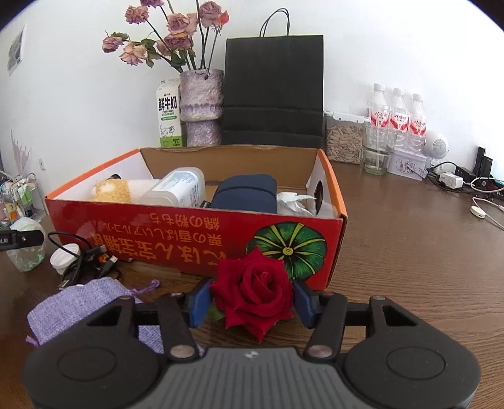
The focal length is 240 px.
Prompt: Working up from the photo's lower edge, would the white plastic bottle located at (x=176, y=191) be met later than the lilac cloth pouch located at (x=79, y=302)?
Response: yes

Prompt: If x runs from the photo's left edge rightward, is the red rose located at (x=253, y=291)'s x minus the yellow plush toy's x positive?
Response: yes

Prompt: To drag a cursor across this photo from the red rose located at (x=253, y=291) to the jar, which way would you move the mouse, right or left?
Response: right

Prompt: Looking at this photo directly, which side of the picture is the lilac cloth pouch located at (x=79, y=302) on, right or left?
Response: left

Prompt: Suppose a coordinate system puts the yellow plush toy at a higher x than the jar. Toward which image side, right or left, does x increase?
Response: left

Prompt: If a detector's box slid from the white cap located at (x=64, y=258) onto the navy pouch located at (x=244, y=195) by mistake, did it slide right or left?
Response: right

